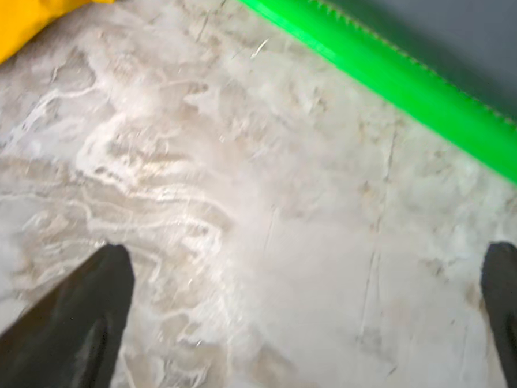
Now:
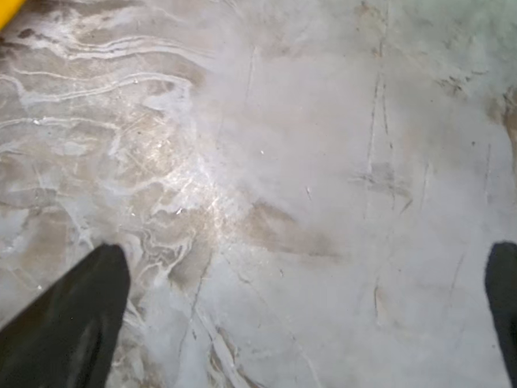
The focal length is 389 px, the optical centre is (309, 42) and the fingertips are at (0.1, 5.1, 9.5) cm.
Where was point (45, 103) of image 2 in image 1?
[106, 230]
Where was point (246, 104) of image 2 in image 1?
[263, 256]
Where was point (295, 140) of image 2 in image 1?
[301, 295]
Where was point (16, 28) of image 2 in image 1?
[92, 164]
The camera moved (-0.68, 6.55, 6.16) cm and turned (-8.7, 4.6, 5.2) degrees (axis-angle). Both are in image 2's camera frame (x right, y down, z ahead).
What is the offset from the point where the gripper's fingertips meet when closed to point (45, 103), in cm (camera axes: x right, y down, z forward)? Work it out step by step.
Match in image 1: (106, 230)
Lens distortion: small, but non-square pixels can throw off triangulation
Depth ≈ 23.0 cm
Right of the camera ≈ -15.6 cm
Down from the camera ≈ 3.4 cm
Offset = (right, down, depth) - fingertips = (-15.6, 3.4, 23.0) - (0.1, 5.1, 9.5) = (-15.7, -1.7, 13.5) cm
Would the fingertips close on that exact spot? no
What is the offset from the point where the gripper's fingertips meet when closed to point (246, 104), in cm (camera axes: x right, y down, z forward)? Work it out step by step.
Match in image 1: (263, 256)
Lens distortion: small, but non-square pixels can throw off triangulation
Depth ≈ 22.0 cm
Right of the camera ≈ -3.6 cm
Down from the camera ≈ 3.2 cm
Offset = (right, down, depth) - fingertips = (-3.6, 3.2, 22.0) - (0.1, 5.1, 9.5) = (-3.7, -1.9, 12.5) cm
Would the fingertips close on that exact spot? no
